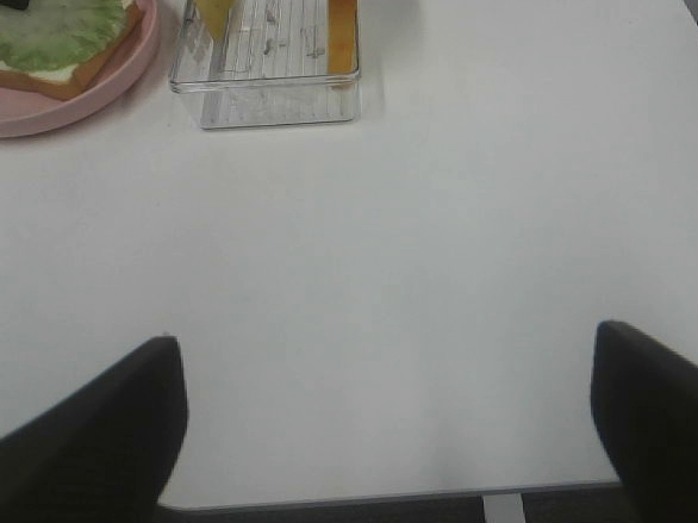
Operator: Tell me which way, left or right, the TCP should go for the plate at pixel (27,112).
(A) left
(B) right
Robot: (A) left
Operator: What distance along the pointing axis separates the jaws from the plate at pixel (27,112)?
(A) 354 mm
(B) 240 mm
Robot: (A) 354 mm
